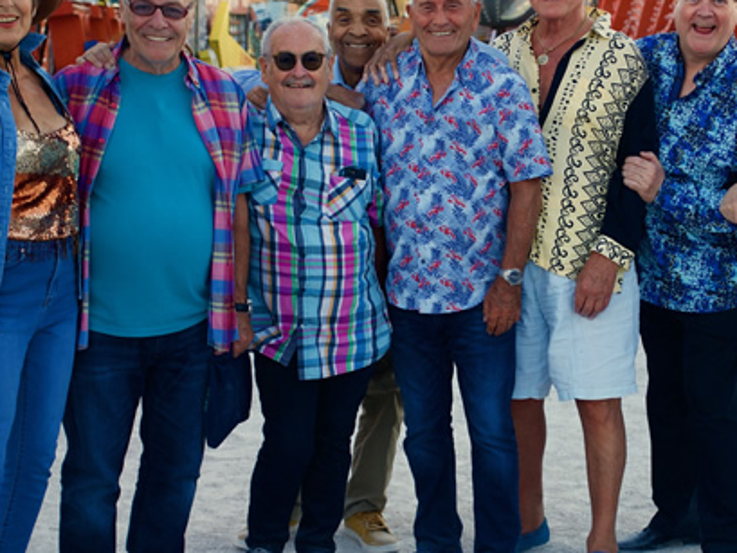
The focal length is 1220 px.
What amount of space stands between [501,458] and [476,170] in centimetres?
95

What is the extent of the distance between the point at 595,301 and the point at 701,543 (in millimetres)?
972

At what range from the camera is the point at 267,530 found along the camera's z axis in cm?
409

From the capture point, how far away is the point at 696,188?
3.87 m

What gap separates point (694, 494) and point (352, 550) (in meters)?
1.28

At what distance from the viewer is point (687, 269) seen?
3.92 m

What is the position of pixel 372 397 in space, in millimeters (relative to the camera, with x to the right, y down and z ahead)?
(15, 449, 4564)

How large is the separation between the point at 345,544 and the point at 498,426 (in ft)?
2.94

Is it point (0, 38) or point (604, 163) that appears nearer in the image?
point (0, 38)

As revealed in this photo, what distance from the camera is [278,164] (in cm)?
372

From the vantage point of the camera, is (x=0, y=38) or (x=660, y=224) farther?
(x=660, y=224)

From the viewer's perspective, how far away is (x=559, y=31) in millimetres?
3945

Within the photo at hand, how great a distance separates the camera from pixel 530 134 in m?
3.73

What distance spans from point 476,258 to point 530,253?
202 mm

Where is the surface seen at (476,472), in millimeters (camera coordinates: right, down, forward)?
(356, 646, 4002)

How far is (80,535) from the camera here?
3632 millimetres

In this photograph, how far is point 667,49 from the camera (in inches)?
158

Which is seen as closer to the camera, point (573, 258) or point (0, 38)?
point (0, 38)

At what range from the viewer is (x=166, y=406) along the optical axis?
12.1 feet

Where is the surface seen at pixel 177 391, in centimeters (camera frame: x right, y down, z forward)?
(-56, 34, 368)

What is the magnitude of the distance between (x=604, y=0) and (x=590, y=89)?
1052 centimetres
